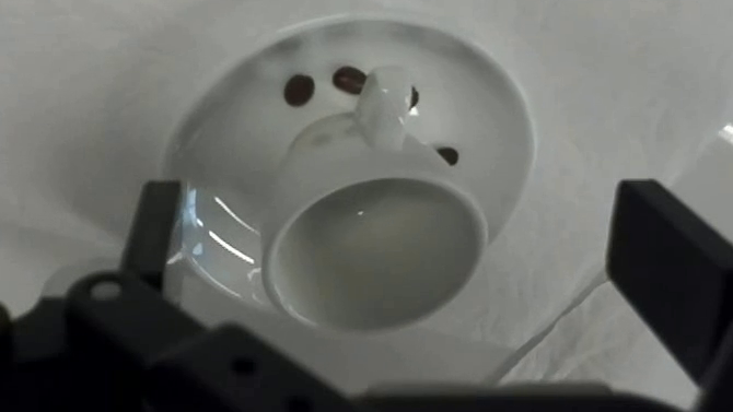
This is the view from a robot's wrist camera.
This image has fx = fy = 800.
How far back from the lens is the cup at pixel (373, 234), in millimetres? 231 millimetres.
Ignore everything else; how wide is the cup at pixel (373, 234), in millimetres? Around 58 millimetres across.
